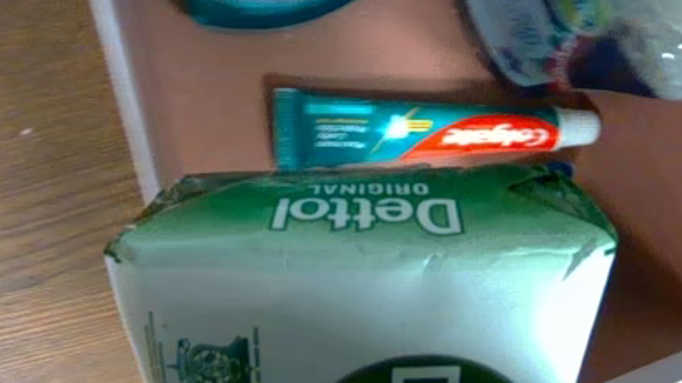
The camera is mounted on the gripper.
the point at (581, 0) depth (from camera) (mm): 158
farther item, the point at (651, 375) vs the point at (348, 9): point at (348, 9)
distance from camera to the point at (408, 39) (mm): 237
the point at (591, 185) camera range (mm): 263
distance camera to the point at (115, 380) (mm): 235
the point at (469, 100) distance from viewpoint (mm): 248
